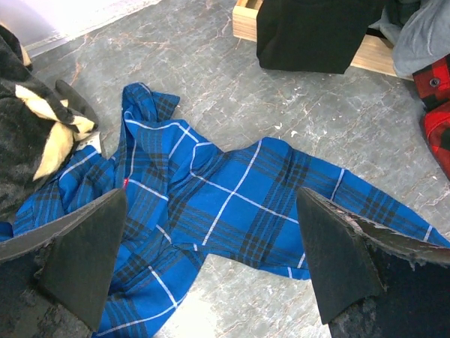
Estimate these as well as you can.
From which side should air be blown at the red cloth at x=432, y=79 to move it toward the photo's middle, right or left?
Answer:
Right.
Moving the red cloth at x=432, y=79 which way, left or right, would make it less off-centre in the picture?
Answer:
Left.
